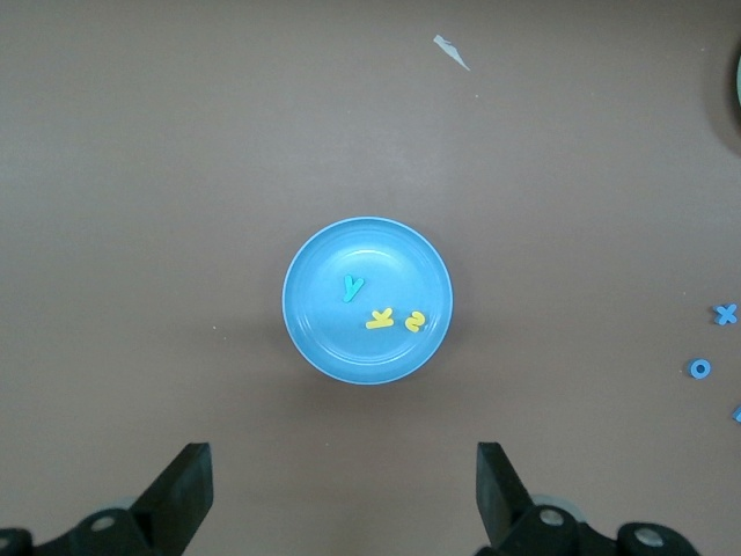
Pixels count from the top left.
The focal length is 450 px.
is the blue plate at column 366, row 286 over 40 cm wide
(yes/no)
no
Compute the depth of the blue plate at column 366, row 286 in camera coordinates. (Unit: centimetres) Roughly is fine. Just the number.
54
